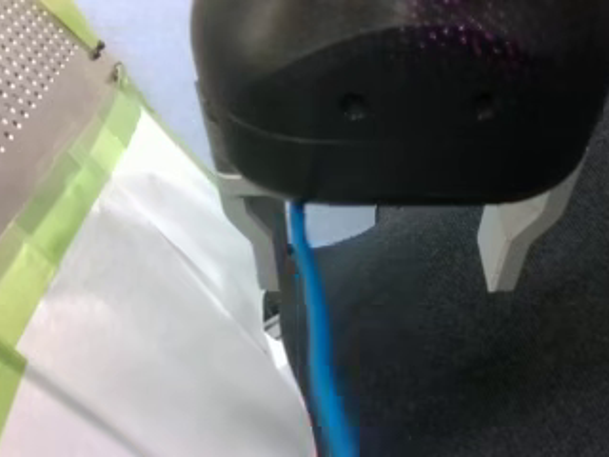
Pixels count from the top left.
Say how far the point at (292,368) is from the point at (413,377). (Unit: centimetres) That's roughly 15.4 centimetres.
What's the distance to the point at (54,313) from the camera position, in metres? Depth: 0.374 metres.
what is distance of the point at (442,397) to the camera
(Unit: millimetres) Approximately 598 millimetres.
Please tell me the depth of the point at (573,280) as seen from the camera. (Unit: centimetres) Its depth is about 58.1 centimetres.
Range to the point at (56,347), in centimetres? It's roughly 35.9 centimetres from the lens.
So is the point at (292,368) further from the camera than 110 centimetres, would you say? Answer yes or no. no
